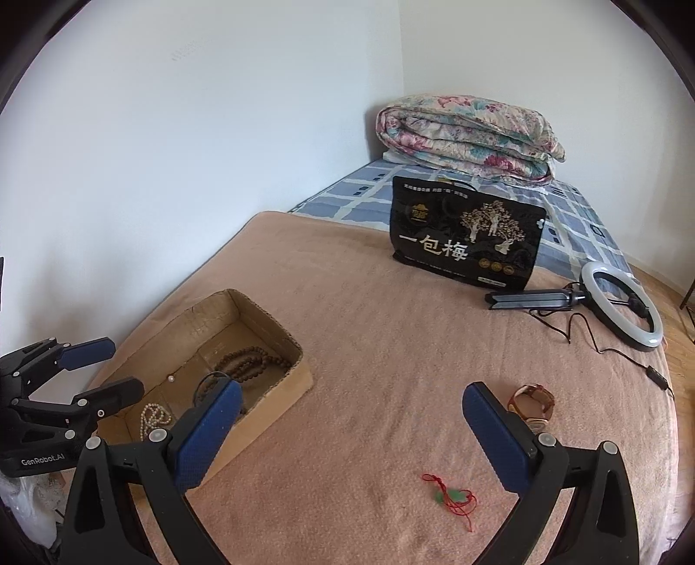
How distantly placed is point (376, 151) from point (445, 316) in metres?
0.966

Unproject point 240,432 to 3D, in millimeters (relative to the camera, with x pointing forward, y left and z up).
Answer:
(211, 101, -120)

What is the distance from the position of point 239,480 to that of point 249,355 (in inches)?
6.13

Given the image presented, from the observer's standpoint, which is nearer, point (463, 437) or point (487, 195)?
point (463, 437)

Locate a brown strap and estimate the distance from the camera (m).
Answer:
(533, 402), 0.248 m

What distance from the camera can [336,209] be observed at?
0.658 meters

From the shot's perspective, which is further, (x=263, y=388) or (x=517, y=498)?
(x=263, y=388)

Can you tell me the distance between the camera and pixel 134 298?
370 millimetres

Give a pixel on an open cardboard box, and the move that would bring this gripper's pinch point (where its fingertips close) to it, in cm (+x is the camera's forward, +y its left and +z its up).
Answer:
(278,335), offset (16.2, 8.1, -0.1)

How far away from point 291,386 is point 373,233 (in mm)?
362

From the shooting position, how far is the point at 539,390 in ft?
0.797

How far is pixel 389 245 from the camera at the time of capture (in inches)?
19.34

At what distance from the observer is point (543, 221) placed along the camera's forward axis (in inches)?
11.28

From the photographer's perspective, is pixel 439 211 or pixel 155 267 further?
pixel 155 267

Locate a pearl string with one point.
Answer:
(153,415)

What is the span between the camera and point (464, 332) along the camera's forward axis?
33.6 centimetres

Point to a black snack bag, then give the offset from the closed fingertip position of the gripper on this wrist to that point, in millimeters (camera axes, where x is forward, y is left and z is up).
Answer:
(467, 237), offset (234, -174, 132)

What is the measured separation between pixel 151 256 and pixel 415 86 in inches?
57.14

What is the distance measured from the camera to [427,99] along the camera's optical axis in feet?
2.459

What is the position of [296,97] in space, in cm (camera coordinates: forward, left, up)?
(55.0, 14.4, 54.6)

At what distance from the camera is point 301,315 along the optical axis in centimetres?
37.5
